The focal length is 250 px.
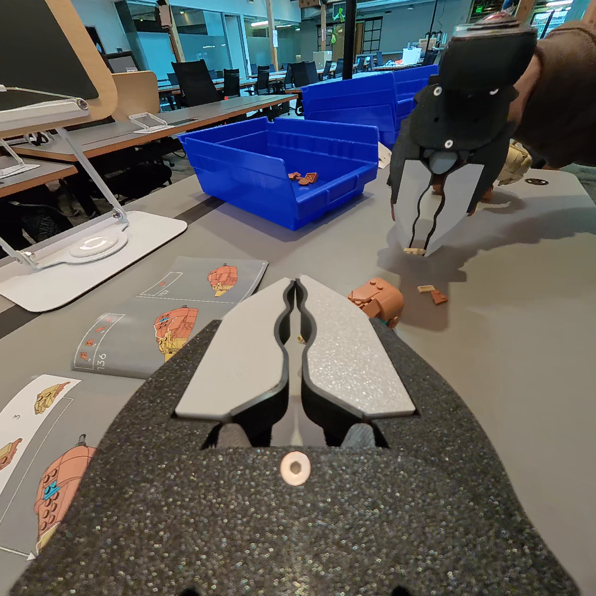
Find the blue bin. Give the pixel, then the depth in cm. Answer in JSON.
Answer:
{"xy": [258, 167], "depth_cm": 34.0}

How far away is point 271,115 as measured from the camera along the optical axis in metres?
2.73

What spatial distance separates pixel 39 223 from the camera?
1.27m

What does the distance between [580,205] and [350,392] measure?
21.55 inches

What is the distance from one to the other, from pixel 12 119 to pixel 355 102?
0.62 metres

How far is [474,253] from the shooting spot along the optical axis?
0.31m

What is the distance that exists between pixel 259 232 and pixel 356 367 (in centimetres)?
34.0

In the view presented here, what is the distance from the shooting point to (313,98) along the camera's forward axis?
671mm

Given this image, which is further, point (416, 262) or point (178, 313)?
point (416, 262)

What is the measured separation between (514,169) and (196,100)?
10.221 feet

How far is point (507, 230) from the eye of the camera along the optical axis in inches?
13.56

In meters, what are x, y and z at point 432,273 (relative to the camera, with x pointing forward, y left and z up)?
(0.289, -0.155, 0.028)

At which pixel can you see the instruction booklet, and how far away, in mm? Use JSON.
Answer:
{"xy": [180, 309], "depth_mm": 239}

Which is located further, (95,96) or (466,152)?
(95,96)

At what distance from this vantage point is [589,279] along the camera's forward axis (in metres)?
0.27

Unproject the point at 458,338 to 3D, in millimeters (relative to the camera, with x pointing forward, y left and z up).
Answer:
(221, -142, -36)

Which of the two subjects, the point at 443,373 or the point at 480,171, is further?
the point at 480,171

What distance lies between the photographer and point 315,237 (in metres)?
0.36

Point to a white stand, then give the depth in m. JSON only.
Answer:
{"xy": [97, 251], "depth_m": 0.348}

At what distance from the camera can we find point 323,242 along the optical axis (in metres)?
0.35
